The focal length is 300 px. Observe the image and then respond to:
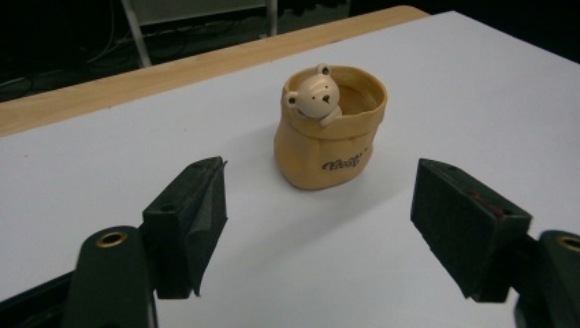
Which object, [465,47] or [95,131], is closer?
[95,131]

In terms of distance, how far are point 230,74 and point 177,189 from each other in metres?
0.319

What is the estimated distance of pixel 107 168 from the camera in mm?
259

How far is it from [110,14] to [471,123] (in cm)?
186.5

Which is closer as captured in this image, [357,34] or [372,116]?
[372,116]

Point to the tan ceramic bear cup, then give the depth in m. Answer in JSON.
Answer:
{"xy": [330, 126], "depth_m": 0.202}

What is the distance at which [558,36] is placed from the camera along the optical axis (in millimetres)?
614

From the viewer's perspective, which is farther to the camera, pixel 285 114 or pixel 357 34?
pixel 357 34

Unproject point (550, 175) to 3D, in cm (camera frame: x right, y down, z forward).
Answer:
(24.9, 1.1, 28.2)

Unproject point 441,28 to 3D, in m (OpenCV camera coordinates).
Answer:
(0.251, -0.227, 0.491)

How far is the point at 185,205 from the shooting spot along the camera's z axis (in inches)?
2.79

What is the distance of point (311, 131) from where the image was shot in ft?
0.680

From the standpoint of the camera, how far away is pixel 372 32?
0.468 metres

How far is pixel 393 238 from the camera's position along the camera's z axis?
0.748 ft

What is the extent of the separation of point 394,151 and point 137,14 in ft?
5.047

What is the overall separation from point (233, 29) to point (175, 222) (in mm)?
2161

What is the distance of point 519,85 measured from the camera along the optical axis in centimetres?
38.5

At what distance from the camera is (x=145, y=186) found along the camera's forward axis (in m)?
0.249
